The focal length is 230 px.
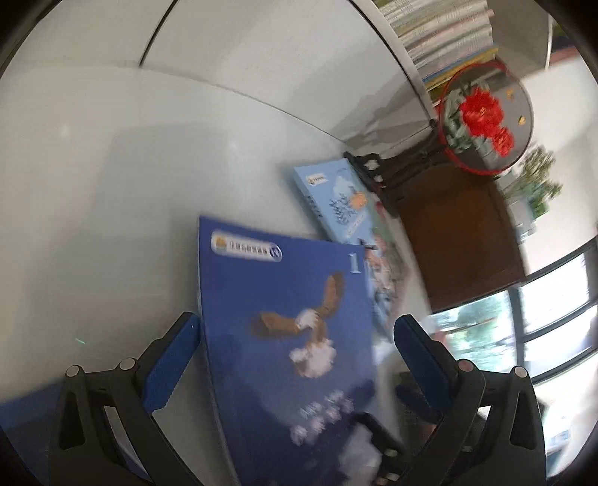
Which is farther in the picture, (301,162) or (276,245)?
(301,162)

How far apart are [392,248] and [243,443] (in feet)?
1.055

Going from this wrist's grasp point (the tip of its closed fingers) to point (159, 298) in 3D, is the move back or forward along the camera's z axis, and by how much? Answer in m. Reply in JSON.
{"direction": "back", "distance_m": 0.025}

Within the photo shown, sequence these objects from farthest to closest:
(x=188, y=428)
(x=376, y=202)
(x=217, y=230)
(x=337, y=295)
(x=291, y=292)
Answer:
(x=376, y=202)
(x=337, y=295)
(x=291, y=292)
(x=217, y=230)
(x=188, y=428)

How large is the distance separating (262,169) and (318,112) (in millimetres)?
173

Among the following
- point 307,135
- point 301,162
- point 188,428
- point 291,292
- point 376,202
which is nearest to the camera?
point 188,428

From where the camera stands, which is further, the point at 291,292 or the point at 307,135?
the point at 307,135

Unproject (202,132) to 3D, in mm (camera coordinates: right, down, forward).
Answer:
(-80, -101, 167)

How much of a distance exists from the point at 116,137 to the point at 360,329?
10.10 inches

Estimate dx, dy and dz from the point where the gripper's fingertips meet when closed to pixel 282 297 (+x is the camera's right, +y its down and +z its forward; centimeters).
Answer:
(-0.9, -0.3, 2.2)

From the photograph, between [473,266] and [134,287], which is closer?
[134,287]

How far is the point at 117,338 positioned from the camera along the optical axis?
0.265 feet

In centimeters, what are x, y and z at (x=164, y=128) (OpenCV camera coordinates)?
(-10.3, -9.5, 14.0)

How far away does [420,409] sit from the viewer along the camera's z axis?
6.14 inches

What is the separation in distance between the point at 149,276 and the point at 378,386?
0.232 meters

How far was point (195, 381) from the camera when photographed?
0.331 ft

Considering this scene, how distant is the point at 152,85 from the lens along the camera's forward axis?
141 mm

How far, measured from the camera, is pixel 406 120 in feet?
1.161

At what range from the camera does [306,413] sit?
5.06 inches

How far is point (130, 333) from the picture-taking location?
87 mm

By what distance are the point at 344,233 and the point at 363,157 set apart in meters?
0.177

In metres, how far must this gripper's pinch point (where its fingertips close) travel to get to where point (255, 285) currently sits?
0.030

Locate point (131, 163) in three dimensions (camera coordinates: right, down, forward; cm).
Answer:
(-10.8, -5.7, 11.5)

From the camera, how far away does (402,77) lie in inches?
9.58

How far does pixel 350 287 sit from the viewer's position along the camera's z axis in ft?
0.684

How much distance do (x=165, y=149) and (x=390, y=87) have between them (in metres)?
0.322

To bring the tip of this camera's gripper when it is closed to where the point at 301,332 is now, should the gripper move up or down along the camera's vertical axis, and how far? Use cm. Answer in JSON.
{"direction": "down", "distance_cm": 2.3}
